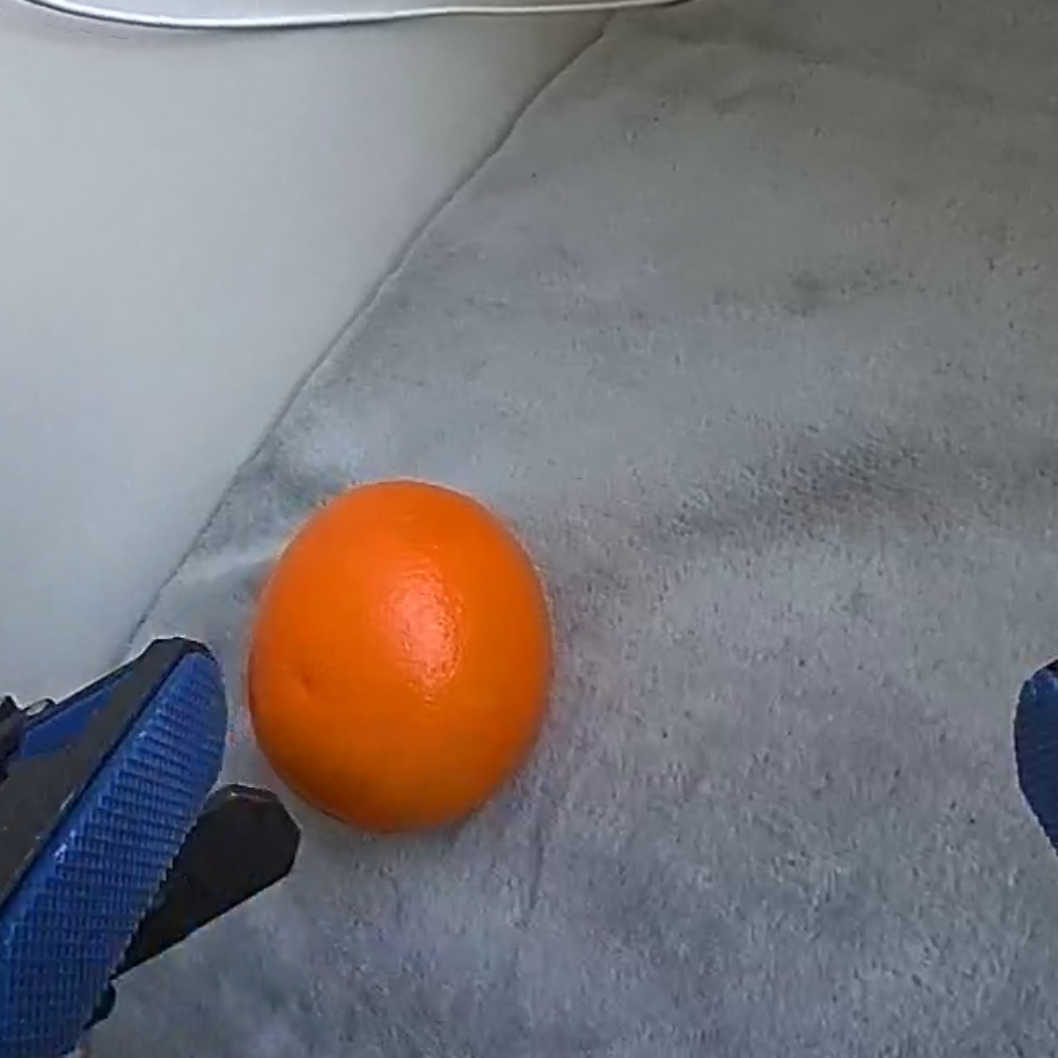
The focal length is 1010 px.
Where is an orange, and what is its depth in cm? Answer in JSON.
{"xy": [401, 656], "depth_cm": 17.9}
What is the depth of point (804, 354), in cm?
22.2
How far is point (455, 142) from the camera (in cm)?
30.8
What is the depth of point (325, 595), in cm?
18.3
